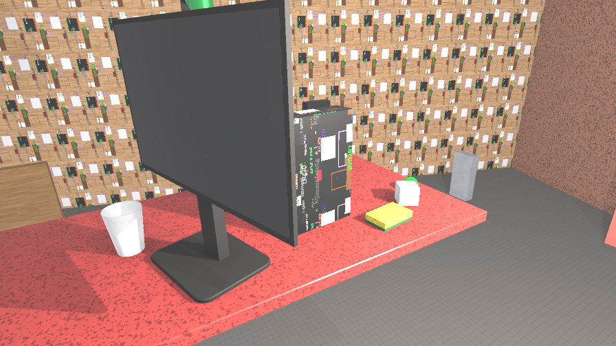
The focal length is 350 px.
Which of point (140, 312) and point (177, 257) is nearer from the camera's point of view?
point (140, 312)

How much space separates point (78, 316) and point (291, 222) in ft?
1.37

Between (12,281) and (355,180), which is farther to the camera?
(355,180)

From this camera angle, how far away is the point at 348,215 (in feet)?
2.94

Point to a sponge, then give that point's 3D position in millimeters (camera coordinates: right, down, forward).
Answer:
[388, 216], at (196, 106, 841)

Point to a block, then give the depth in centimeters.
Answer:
(407, 193), 93.0 centimeters

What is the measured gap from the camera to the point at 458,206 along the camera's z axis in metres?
0.94

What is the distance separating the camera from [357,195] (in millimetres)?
1014

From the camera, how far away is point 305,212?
807mm

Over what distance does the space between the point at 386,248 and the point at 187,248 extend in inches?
17.12

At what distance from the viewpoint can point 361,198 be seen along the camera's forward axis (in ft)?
3.25

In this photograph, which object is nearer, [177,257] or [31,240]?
[177,257]

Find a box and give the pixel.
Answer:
[322, 165]

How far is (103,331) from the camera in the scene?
0.56 metres

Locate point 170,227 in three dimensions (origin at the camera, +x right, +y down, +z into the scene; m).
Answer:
(-0.342, 0.136, 0.861)

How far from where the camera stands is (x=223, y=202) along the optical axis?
1.997 feet

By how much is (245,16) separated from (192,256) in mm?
500

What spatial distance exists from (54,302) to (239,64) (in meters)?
0.55

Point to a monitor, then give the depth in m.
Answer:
(216, 130), 0.556 m

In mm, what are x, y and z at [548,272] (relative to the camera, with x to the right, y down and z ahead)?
(1474, 614, 2127)

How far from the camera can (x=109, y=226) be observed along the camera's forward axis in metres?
0.71
